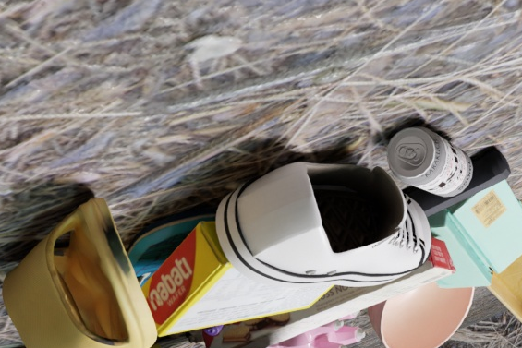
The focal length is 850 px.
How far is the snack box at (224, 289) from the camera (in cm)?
69.6
